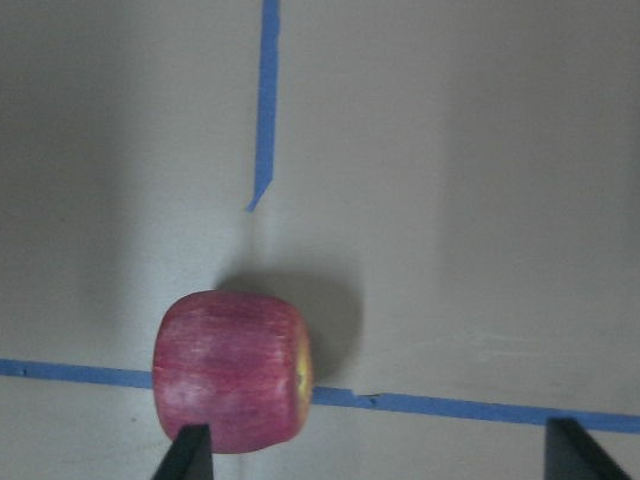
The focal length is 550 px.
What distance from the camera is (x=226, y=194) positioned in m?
0.299

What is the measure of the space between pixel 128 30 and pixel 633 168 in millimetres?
274

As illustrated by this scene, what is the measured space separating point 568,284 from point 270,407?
16.4 centimetres

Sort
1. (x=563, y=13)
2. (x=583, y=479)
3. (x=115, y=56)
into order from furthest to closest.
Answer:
(x=115, y=56) > (x=563, y=13) > (x=583, y=479)

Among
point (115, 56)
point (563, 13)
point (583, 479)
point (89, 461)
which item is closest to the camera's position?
point (583, 479)

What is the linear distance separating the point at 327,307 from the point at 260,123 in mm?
106

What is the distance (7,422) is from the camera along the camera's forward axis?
0.327 m

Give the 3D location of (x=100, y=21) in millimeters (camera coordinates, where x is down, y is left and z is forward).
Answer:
(-118, 118, 298)

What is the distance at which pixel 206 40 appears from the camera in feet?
0.959

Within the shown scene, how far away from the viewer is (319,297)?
0.299m

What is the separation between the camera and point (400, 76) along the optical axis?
28.2 cm

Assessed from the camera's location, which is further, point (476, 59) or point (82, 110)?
point (82, 110)

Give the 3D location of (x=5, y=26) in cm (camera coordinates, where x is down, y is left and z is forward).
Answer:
(-11.8, 17.4, 30.5)

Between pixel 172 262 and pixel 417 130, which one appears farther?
pixel 172 262

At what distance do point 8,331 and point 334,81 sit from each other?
23.5cm

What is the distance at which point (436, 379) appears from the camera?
0.296 meters

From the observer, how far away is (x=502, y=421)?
293 mm

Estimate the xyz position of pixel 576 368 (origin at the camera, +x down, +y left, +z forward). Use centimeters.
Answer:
(6.8, -13.5, 28.6)

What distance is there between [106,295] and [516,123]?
0.242 meters

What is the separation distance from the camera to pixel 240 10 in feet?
0.948

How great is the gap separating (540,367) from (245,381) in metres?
0.156

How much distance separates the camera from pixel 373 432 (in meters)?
0.303

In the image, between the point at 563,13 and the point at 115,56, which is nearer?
the point at 563,13
